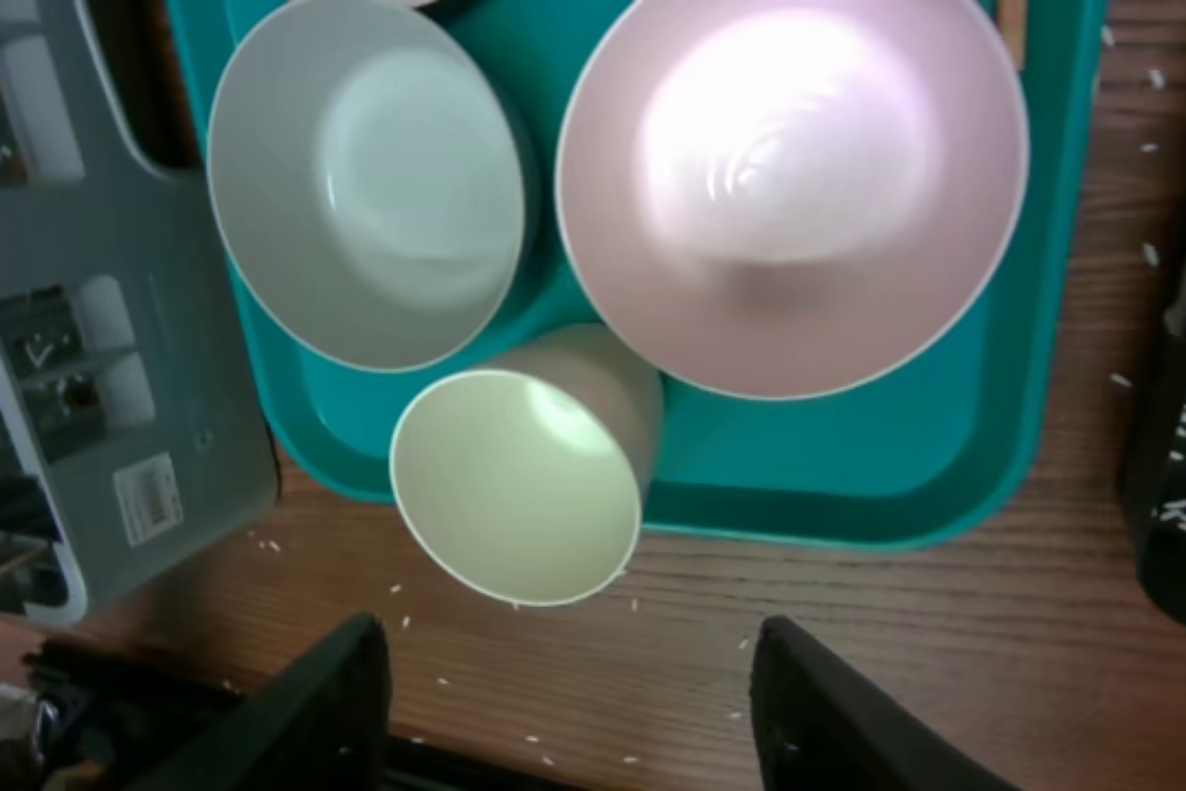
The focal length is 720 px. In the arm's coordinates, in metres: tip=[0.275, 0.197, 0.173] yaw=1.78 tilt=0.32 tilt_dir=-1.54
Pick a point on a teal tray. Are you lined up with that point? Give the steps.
Teal tray: at (873, 469)
Where the gripper would land: (712, 346)
Error right in the picture ≈ 0.056 m
Error up in the picture ≈ -0.050 m
Picture right, in the arm's axes = (cos(yaw), sin(yaw)) = (cos(1.78), sin(1.78)) = (-0.208, 0.978)
Picture up, in the arm's axes = (-sin(yaw), cos(yaw)) = (-0.978, -0.208)
Move = error right × picture right + error up × picture up = 0.056 × (-0.208, 0.978) + (-0.050) × (-0.978, -0.208) = (0.037, 0.065) m
New position = tip + move = (0.275, 0.197) + (0.037, 0.065) = (0.312, 0.262) m
Length of the move = √(0.037² + 0.065²) = 0.075 m
Lined up (within 0.02 m)? 0.075 ≥ 0.02, so no
